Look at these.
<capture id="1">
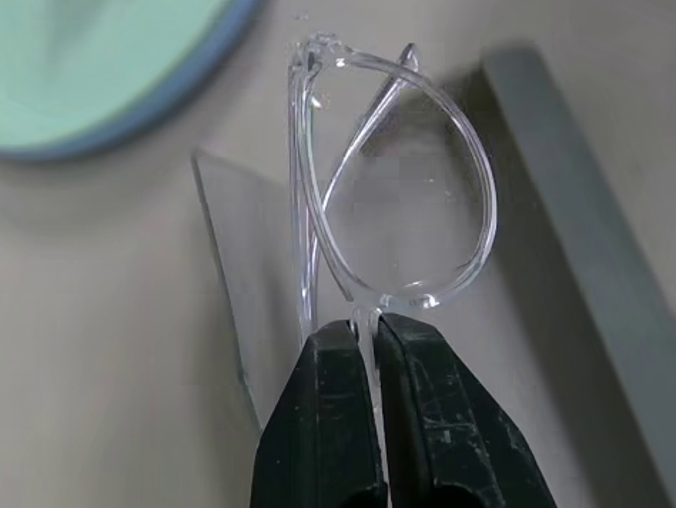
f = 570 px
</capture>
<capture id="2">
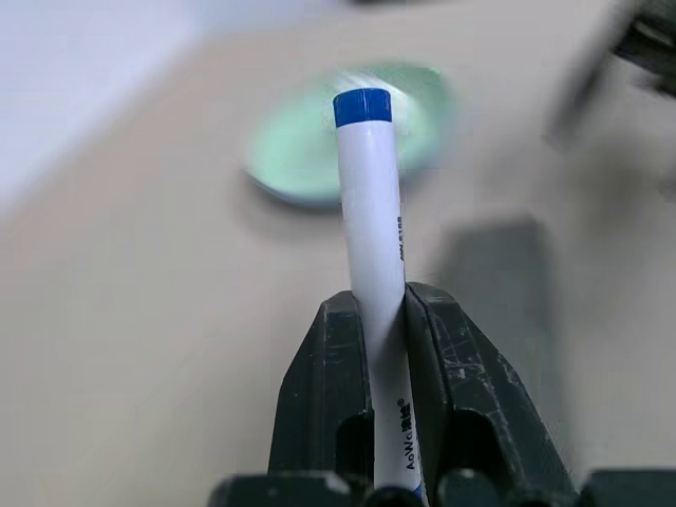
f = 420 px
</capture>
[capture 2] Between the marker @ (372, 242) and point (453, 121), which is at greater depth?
Point (453, 121)
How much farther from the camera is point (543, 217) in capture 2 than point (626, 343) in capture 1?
0.136 metres
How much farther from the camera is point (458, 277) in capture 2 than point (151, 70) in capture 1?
0.042 metres
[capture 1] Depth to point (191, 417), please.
About 0.177 metres
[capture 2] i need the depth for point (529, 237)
About 0.258 metres
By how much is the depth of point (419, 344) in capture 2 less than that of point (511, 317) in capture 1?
0.069 metres
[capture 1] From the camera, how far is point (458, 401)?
About 0.072 metres
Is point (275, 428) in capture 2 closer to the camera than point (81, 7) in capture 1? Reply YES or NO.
YES
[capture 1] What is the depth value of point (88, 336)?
About 0.195 metres
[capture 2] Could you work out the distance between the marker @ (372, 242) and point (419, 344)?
About 0.026 metres
